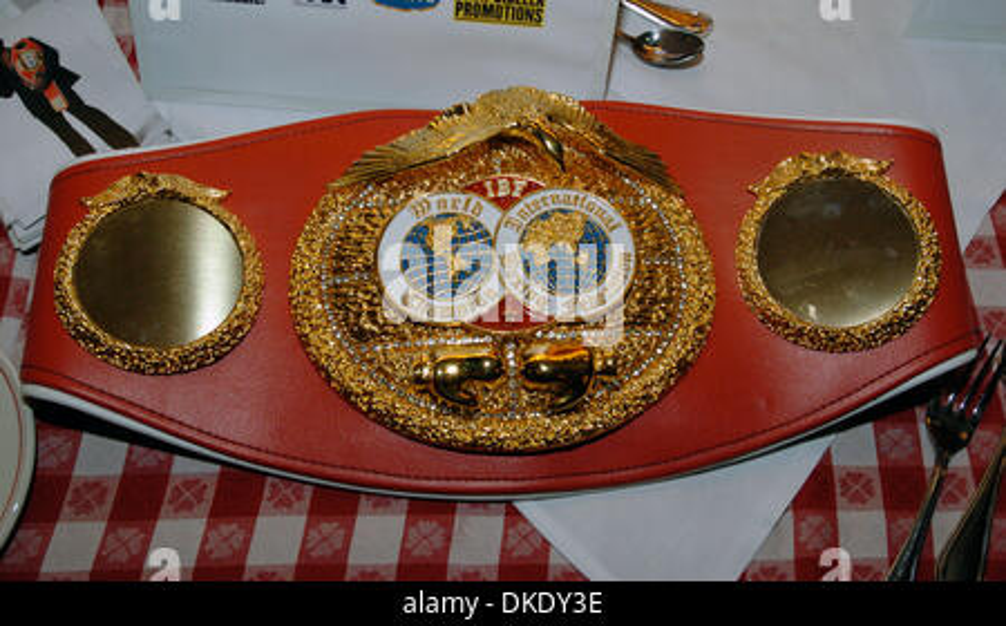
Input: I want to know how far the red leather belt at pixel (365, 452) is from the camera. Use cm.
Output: Around 59.0 centimetres.
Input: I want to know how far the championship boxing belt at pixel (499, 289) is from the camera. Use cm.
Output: Around 59.9 centimetres.
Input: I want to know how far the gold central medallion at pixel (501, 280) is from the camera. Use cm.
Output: Around 60.0 centimetres.
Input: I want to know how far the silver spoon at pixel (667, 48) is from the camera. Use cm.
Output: Around 73.5 centimetres.
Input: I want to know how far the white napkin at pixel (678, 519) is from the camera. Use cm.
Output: Around 61.4 centimetres.
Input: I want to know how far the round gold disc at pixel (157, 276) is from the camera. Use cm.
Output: Around 59.4 centimetres.
